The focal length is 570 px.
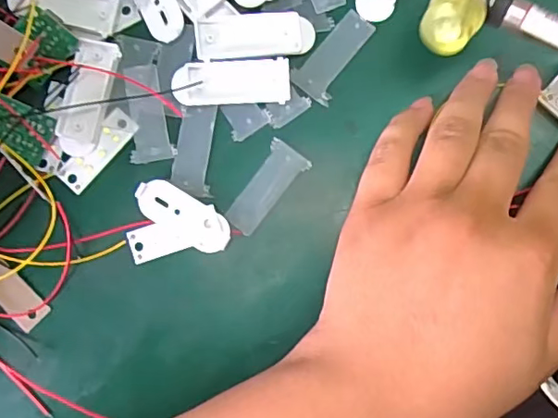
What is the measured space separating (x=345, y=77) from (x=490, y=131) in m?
0.077

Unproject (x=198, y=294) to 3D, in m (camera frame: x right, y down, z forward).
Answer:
(-0.039, 0.042, 0.278)

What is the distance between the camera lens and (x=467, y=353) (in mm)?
209

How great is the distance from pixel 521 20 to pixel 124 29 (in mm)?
192

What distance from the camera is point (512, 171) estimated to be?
0.236 metres

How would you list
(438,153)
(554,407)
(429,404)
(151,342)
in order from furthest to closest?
(554,407) > (151,342) > (438,153) > (429,404)

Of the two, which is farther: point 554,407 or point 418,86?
point 554,407

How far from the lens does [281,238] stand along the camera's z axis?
0.281 m

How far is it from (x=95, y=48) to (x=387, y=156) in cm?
15.8

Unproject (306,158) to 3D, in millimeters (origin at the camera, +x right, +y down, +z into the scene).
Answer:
(14, -25, 281)

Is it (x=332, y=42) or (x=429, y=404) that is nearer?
(x=429, y=404)

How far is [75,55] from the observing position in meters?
0.291

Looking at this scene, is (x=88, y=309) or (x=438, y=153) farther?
(x=88, y=309)

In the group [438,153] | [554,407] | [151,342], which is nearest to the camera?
[438,153]

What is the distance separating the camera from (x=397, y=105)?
0.282 metres

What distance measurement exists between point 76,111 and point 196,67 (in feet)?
0.213

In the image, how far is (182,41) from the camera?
287 mm

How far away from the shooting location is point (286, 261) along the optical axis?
280 mm

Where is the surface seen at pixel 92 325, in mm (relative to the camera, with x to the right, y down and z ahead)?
(-91, 57, 283)

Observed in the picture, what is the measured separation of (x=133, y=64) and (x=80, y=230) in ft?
0.286

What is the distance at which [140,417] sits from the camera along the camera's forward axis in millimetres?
273

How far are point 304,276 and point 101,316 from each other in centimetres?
10.2

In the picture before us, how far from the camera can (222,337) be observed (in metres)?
0.274
